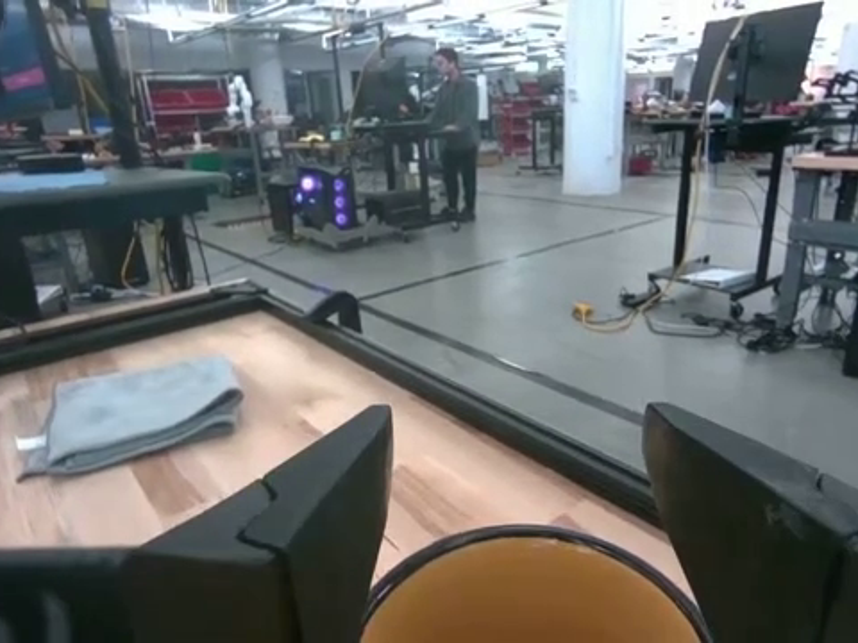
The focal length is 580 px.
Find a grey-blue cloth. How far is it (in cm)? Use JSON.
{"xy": [126, 413], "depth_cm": 48.5}
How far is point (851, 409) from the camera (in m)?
2.104
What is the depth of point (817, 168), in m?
2.413
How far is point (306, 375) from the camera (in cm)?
58.0
